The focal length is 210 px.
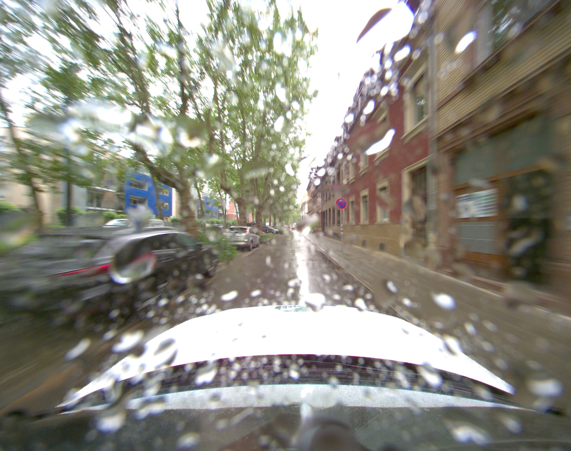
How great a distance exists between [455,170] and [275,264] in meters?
6.28

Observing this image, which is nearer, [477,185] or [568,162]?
[568,162]

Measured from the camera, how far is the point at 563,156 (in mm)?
3342

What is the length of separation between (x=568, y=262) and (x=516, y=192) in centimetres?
380

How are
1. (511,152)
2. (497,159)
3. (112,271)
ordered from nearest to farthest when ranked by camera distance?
(112,271) < (511,152) < (497,159)

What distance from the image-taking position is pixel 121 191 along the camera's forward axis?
3310 centimetres

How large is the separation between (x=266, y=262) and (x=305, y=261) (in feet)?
5.33

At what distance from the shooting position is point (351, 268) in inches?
286

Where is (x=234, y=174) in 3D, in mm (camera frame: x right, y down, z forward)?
(-3217, -2902, 12619)

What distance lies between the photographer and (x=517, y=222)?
6.02 meters

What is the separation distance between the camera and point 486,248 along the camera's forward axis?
16.1 ft

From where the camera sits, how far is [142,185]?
38118 mm

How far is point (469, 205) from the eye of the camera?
5.40 m

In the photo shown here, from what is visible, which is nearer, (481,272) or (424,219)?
(481,272)

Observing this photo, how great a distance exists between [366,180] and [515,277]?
337 inches

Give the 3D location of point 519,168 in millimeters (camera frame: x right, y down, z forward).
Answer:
(4504, -1083, 4178)

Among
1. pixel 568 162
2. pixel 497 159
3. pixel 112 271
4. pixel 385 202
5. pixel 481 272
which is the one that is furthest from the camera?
pixel 385 202

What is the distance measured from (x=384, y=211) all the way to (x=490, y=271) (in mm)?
6099

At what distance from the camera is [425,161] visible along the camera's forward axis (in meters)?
7.02

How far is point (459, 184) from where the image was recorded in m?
5.67

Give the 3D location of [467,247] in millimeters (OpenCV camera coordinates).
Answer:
(4543, 581, 5453)

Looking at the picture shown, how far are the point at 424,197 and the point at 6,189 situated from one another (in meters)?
41.1

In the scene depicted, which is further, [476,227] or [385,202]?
[385,202]
